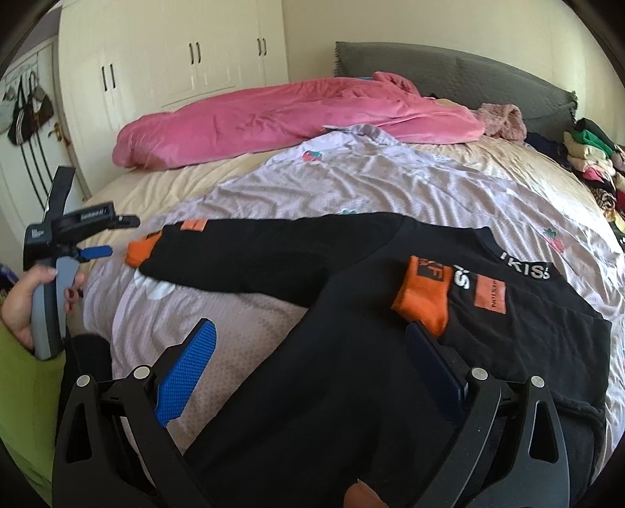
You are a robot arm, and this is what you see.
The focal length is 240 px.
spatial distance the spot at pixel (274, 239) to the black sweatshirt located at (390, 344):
19.2 centimetres.
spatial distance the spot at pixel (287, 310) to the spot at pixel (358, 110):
73.8 centimetres.
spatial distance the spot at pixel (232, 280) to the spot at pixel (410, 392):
21.0 centimetres.
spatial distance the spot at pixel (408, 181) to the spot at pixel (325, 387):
38.3 centimetres.
